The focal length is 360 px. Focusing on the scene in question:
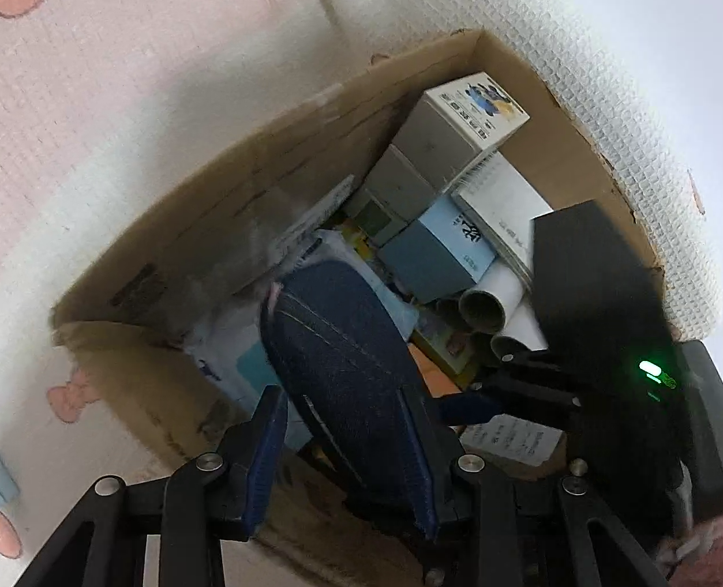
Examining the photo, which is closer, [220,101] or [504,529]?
[504,529]

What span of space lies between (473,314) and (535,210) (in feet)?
0.269

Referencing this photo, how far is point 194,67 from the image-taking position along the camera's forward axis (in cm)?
21.9

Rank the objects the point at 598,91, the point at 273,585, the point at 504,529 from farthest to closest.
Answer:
the point at 273,585 → the point at 598,91 → the point at 504,529

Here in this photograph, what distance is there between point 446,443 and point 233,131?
25.9cm

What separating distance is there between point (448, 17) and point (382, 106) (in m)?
0.111

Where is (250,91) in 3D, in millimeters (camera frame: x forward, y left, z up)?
(246, 89, 166)

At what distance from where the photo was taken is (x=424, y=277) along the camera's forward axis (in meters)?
0.233

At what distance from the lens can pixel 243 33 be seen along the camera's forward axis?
8.95 inches

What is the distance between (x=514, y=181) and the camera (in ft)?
0.692

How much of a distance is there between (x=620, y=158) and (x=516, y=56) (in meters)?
0.095

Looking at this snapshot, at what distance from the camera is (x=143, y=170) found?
0.216 m

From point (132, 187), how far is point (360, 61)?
0.681ft

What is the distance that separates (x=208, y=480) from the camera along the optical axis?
0.067 metres

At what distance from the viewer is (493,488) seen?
67mm

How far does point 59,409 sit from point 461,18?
38.9 centimetres

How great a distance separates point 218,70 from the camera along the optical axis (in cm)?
23.0

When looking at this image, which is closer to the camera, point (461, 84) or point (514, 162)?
point (461, 84)

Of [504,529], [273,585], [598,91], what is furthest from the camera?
[273,585]

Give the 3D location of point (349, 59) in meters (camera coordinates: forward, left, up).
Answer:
(0.255, 0.008, 0.200)

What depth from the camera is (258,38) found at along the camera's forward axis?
0.772 ft

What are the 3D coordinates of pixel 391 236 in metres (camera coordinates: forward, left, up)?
(0.233, -0.020, 0.038)

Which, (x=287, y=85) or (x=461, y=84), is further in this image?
(x=287, y=85)
